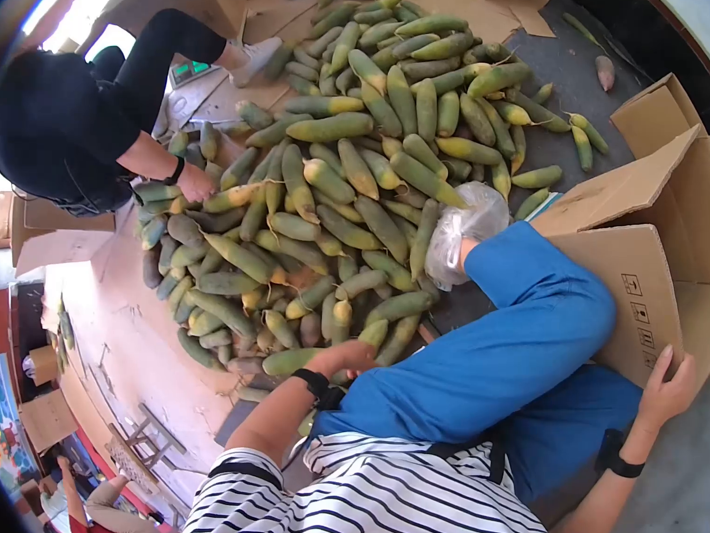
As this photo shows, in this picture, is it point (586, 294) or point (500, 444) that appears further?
point (500, 444)

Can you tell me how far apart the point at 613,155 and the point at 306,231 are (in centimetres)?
106.0

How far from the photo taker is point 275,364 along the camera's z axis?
0.70 m

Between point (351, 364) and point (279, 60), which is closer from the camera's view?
point (351, 364)

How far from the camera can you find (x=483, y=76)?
57.5 centimetres

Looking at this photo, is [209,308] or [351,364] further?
[209,308]

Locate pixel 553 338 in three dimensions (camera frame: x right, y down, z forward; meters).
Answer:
(0.230, 0.084, 0.269)

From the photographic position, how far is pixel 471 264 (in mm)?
500

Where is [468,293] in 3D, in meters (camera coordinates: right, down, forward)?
(0.299, 0.070, 0.714)

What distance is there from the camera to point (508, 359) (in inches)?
11.50

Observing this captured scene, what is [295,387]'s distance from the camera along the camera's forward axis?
37.9 centimetres

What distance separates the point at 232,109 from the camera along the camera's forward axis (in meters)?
0.81

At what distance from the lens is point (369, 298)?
762 mm

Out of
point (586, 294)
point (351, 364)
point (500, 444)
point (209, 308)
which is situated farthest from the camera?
point (209, 308)

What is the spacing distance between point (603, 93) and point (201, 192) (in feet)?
4.58

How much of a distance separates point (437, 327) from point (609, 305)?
20.32 inches

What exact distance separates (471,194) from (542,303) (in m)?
0.41

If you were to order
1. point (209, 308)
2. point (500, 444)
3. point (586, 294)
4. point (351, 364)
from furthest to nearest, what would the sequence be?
point (209, 308) > point (351, 364) > point (500, 444) > point (586, 294)

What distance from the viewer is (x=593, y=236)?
286 mm

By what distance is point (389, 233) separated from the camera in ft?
2.23

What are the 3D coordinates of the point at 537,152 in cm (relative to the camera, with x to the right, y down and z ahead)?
(54.0, -35.3, 68.9)

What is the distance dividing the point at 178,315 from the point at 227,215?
368 millimetres

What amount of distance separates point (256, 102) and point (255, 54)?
0.18 meters
